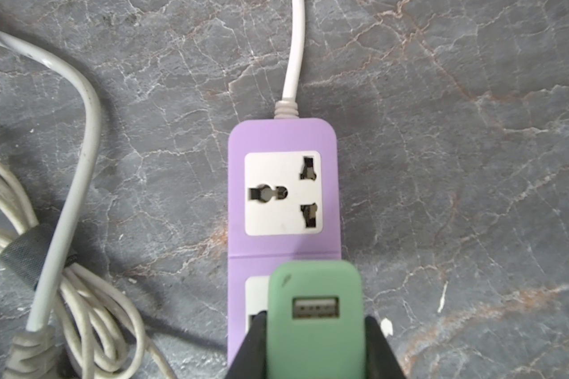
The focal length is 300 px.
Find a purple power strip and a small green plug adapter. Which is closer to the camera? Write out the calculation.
Purple power strip: pixel (254, 254), depth ≈ 12.2 cm
Small green plug adapter: pixel (314, 330), depth ≈ 7.9 cm
Depths: 7.9 < 12.2
Closer: small green plug adapter
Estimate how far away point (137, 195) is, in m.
0.160
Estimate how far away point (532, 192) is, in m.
0.166
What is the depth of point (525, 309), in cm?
15.9
